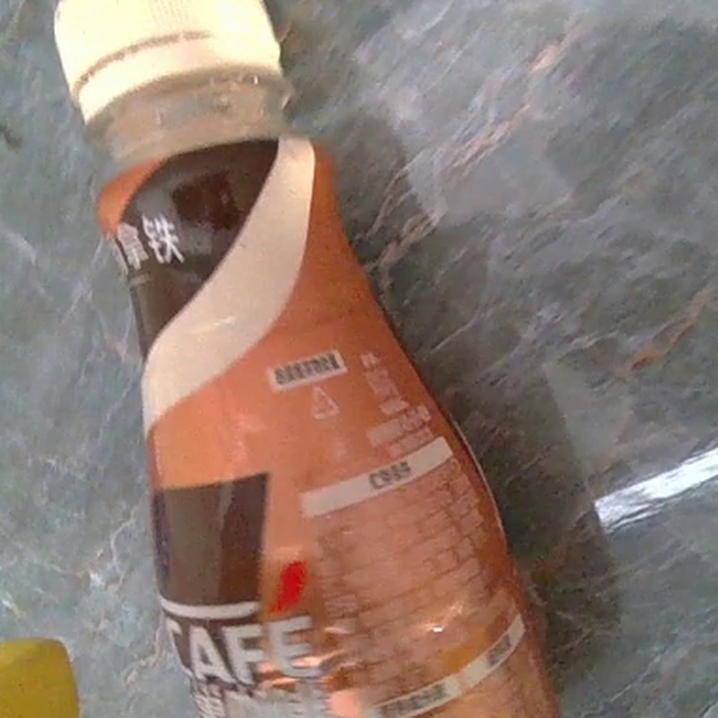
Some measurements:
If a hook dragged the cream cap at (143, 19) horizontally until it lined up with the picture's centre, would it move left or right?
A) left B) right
B
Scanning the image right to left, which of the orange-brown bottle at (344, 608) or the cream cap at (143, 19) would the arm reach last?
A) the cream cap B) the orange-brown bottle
A
